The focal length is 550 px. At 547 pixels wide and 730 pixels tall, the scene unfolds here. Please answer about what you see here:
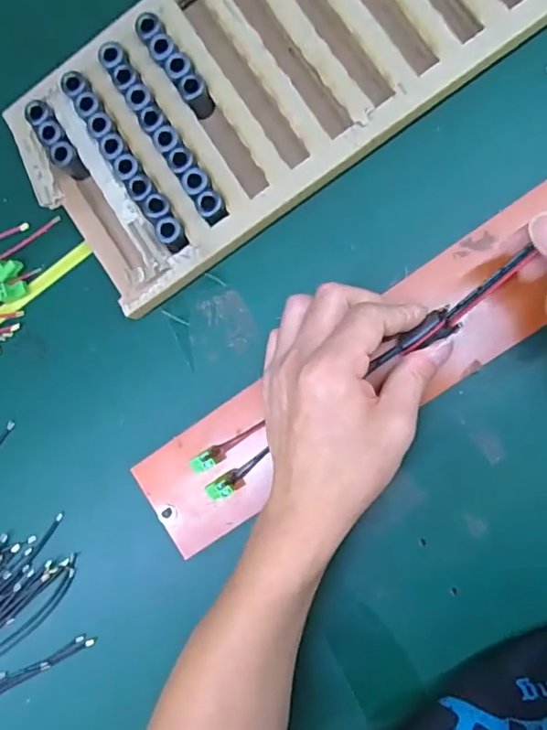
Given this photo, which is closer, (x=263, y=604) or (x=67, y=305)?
(x=263, y=604)

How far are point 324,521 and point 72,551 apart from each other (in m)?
0.201

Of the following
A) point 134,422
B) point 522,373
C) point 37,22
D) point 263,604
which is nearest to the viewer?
point 263,604

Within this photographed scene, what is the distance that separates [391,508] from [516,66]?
29.2 cm

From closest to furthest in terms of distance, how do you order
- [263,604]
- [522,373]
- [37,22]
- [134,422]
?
1. [263,604]
2. [522,373]
3. [134,422]
4. [37,22]

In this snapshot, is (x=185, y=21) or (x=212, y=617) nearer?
(x=212, y=617)

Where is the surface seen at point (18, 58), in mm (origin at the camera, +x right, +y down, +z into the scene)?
(-196, -236, 423)

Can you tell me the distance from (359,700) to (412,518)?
120 mm

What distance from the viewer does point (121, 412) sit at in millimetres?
393

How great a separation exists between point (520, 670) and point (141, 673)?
250mm

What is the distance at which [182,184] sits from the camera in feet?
1.167

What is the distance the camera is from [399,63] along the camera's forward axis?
0.338 m

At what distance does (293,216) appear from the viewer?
1.213 ft

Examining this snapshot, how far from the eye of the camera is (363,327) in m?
0.297

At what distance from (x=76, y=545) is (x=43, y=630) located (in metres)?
0.065

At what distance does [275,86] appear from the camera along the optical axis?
0.355 m

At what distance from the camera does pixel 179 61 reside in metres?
0.357

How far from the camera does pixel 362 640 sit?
0.354 meters

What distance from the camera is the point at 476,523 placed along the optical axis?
34.9 cm

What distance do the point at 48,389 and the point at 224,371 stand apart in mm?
132

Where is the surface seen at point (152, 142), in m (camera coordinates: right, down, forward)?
(-0.080, -0.146, 0.362)

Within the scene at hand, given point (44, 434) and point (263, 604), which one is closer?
point (263, 604)

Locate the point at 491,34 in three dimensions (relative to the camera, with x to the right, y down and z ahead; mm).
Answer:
(131, -198, 330)
